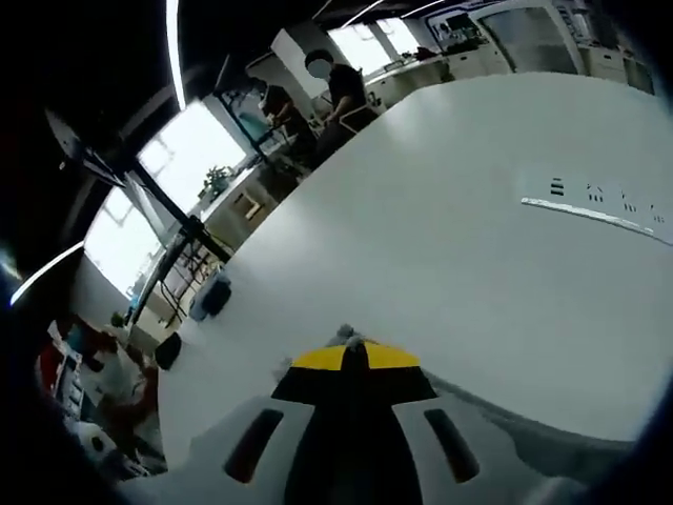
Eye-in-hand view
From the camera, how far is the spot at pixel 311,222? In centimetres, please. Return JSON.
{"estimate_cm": 33.1}
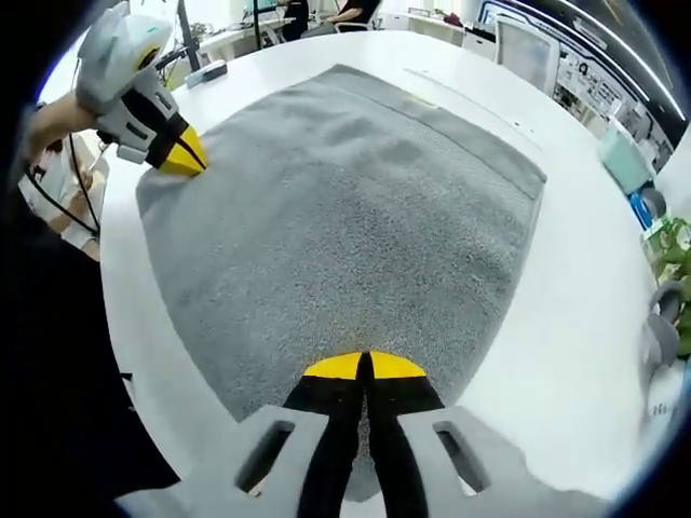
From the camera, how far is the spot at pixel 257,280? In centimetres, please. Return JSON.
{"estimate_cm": 13.3}
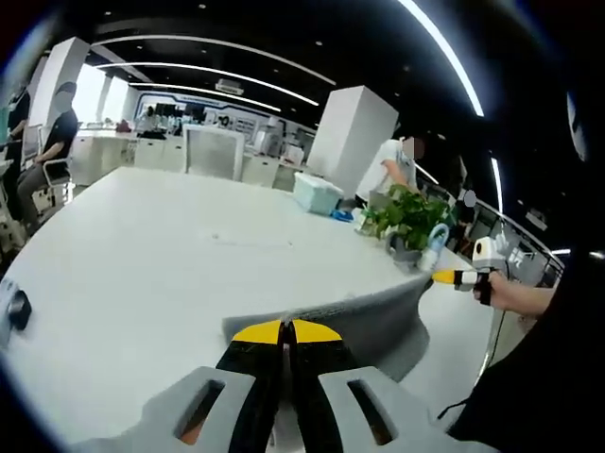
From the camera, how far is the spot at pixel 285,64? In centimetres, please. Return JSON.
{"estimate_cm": 307.3}
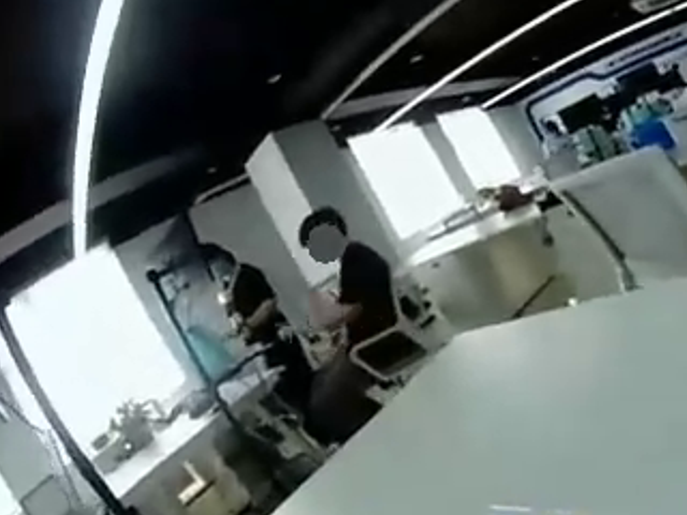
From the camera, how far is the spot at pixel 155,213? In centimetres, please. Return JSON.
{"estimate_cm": 491.1}
